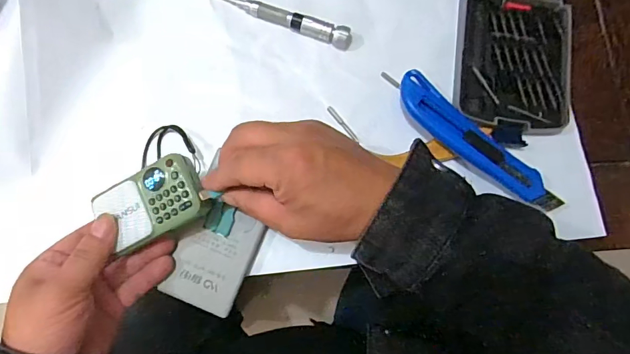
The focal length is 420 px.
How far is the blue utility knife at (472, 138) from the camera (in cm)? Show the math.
Edges: (400, 82), (552, 210)
Real size across the line of sight ≈ 17.7 cm
Apparent size = √((552 - 400)² + (210 - 82)²) = 199 px
Distance = focal length · real size / apparent size = 420 · 17.7 / 199 = 37.4 cm
